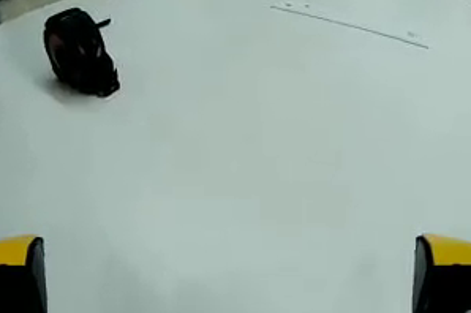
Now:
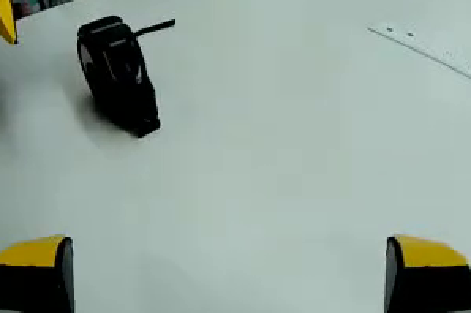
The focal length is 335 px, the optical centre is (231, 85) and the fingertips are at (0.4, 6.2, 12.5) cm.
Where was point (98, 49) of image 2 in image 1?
[68, 31]
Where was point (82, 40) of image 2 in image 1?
[51, 29]
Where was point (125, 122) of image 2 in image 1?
[93, 91]
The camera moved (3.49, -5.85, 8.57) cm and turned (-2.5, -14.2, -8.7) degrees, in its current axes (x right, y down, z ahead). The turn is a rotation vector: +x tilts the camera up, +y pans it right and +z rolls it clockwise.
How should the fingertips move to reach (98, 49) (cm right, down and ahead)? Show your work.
Same point in image 1: (68, 31)
Lens distortion: too large to triangulate
Depth ≈ 26.0 cm
Right of the camera ≈ -11.0 cm
Down from the camera ≈ -3.0 cm
From the fingertips = (right, down, depth) - fingertips = (-11.0, -3.0, 26.0) - (0.4, 6.2, 12.5) = (-11.4, -9.2, 13.5) cm
Would closing now pinch that exact spot? no
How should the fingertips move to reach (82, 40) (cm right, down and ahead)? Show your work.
Same point in image 1: (51, 29)
Lens distortion: too large to triangulate
Depth ≈ 27.0 cm
Right of the camera ≈ -13.0 cm
Down from the camera ≈ -4.0 cm
From the fingertips = (right, down, depth) - fingertips = (-13.0, -4.0, 27.0) - (0.4, 6.2, 12.5) = (-13.4, -10.2, 14.5) cm
Would closing now pinch that exact spot? no
